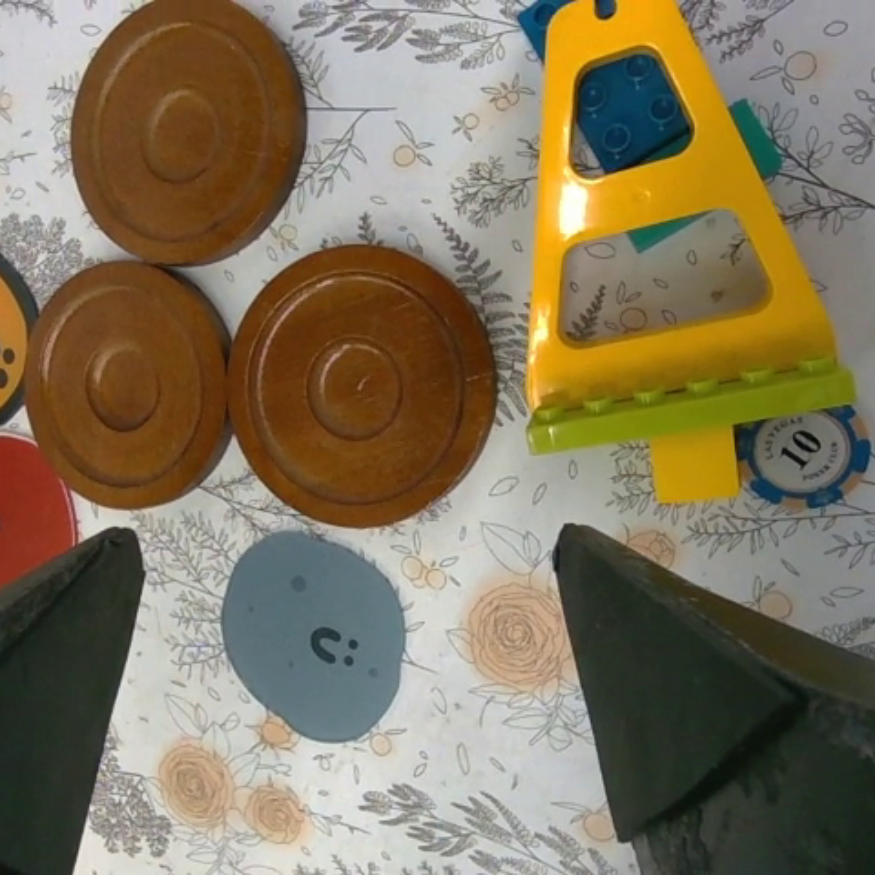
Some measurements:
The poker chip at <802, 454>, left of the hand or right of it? right
